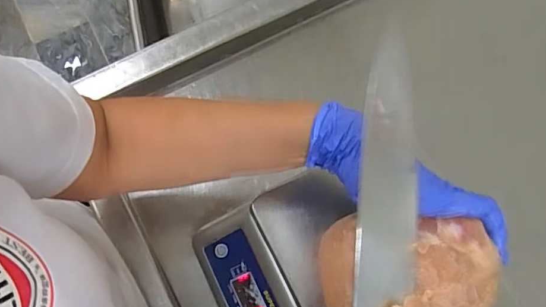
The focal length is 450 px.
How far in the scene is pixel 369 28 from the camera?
0.611 metres

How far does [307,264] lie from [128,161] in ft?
0.630

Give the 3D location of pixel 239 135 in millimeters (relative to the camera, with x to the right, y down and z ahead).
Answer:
(-28, -13, 351)

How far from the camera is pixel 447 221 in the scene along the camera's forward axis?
1.151ft

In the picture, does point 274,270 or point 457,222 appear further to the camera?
point 274,270

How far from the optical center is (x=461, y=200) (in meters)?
0.356

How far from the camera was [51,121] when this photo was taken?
11.22 inches

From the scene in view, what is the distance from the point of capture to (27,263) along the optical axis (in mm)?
228

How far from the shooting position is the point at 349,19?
616 mm

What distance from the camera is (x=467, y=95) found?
24.91 inches

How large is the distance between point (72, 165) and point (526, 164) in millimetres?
519

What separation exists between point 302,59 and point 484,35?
0.249 m

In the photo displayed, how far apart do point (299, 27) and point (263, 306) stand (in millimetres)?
362

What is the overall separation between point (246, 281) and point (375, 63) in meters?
0.324

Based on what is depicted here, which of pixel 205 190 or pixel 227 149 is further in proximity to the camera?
pixel 205 190

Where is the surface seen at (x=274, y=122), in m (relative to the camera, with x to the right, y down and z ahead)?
(-0.001, -0.023, 0.353)

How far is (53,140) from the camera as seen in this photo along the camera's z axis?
0.289 m

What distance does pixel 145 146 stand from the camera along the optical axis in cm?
34.5

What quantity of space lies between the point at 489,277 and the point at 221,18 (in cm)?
40.4

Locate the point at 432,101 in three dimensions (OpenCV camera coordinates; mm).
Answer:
(204, -65, 622)

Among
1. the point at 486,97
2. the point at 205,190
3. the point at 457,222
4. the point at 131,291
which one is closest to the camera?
the point at 457,222

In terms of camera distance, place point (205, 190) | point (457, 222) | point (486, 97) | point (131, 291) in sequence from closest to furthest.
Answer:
point (457, 222) → point (131, 291) → point (205, 190) → point (486, 97)
